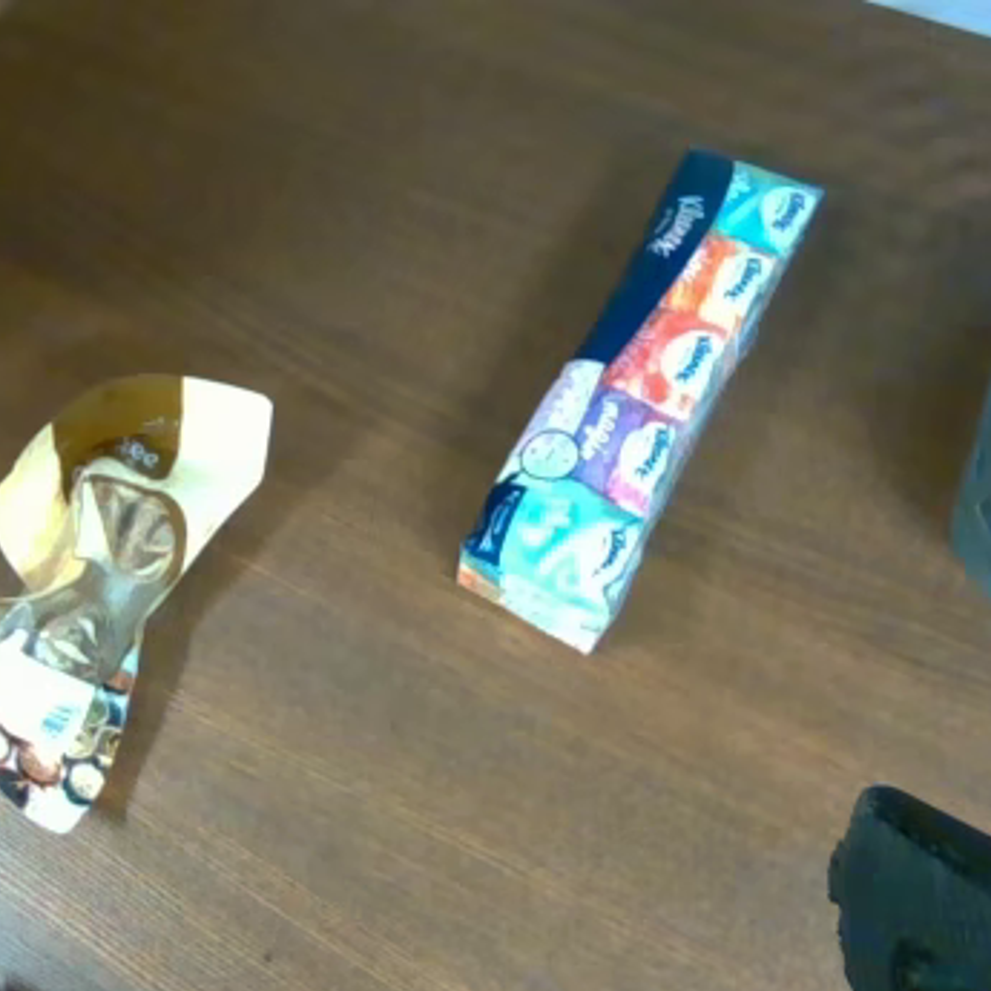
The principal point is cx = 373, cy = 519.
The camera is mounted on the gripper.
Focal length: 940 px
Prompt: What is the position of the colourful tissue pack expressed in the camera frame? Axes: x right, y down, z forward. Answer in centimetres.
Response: (7.6, 1.7, 40.0)

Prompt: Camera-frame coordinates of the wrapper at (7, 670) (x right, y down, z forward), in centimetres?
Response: (-16.0, 6.6, 40.8)

